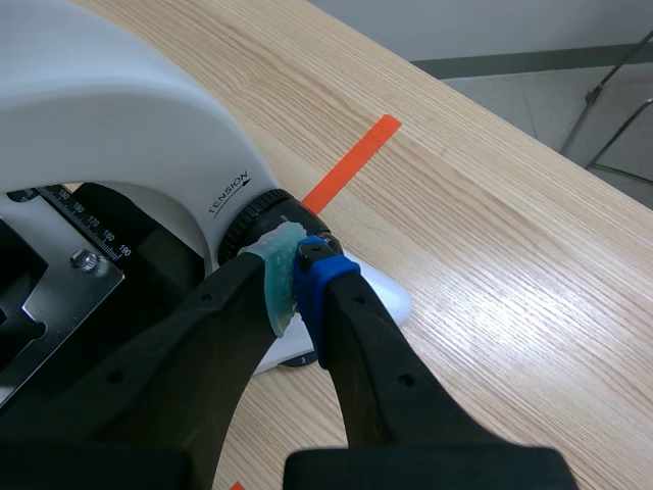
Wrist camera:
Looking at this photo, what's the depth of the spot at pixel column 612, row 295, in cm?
The spot at pixel column 612, row 295 is at a depth of 33.0 cm.

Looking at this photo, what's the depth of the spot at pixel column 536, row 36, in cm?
The spot at pixel column 536, row 36 is at a depth of 123.8 cm.

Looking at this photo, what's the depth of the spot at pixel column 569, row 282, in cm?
The spot at pixel column 569, row 282 is at a depth of 33.6 cm.

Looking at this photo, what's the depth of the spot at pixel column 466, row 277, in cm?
The spot at pixel column 466, row 277 is at a depth of 34.2 cm.

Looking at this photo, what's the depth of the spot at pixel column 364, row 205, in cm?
The spot at pixel column 364, row 205 is at a depth of 36.8 cm.

